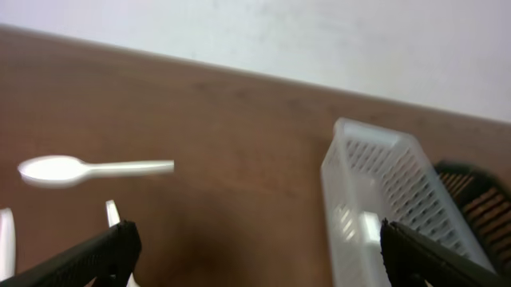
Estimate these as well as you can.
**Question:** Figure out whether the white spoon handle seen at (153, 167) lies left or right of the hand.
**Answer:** The white spoon handle seen at (153, 167)? left.

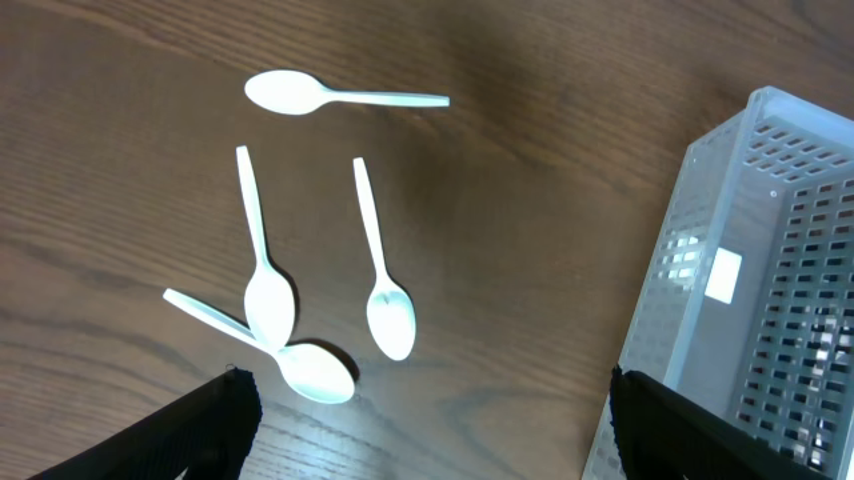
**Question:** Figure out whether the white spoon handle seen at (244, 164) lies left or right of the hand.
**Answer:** The white spoon handle seen at (244, 164)? left.

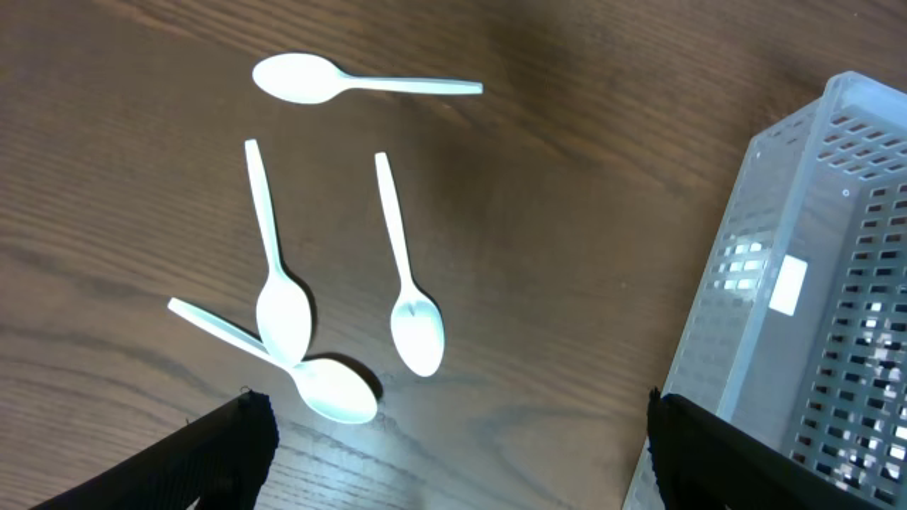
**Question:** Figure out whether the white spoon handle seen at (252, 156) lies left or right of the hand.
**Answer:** The white spoon handle seen at (252, 156)? left.

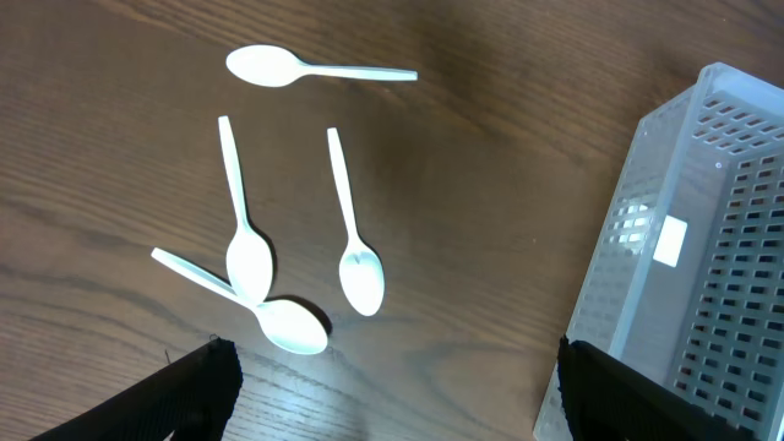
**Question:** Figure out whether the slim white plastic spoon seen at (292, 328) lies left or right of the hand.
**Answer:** The slim white plastic spoon seen at (292, 328)? left.

